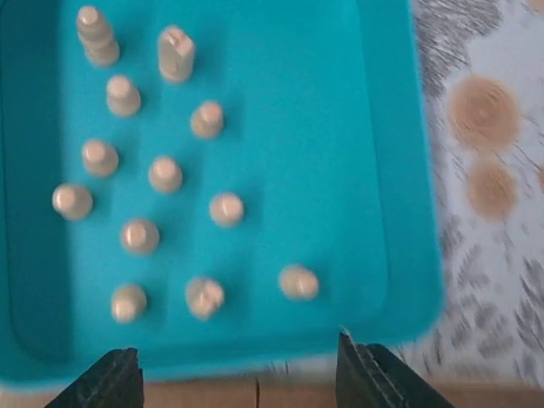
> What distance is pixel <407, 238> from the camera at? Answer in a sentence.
It's about 0.236 meters away.
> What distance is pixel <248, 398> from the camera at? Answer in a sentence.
It's about 0.221 meters away.
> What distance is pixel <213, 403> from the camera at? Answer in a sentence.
It's about 0.218 meters away.
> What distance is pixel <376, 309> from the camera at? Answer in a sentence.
It's about 0.258 meters away.
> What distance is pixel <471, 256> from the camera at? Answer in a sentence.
It's about 0.274 meters away.
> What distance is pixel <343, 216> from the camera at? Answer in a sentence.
It's about 0.259 meters away.
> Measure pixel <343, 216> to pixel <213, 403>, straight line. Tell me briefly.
Estimated: 0.109 meters.
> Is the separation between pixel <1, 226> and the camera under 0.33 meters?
Yes
